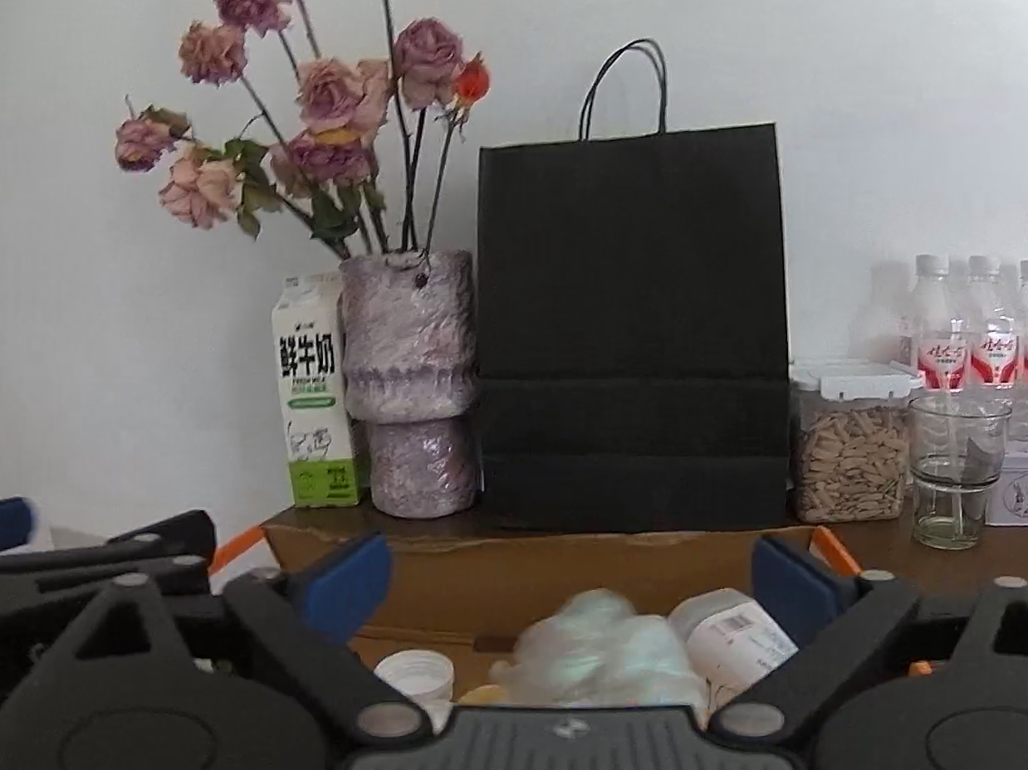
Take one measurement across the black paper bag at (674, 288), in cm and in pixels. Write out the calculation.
Real size ≈ 24.8 cm
Edge pixels: (478, 288), (784, 288)
Apparent size = 784 - 478 = 306 px
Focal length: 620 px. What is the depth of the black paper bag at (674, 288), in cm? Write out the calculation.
Depth = focal length × real size / apparent size = 620 × 24.8 / 306 = 50.2 cm
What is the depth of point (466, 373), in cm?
55.1
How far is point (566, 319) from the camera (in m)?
0.50
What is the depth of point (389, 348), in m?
0.52
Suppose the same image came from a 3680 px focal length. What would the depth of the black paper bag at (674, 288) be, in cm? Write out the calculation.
Depth = focal length × real size / apparent size = 3680 × 24.8 / 306 = 298.2 cm
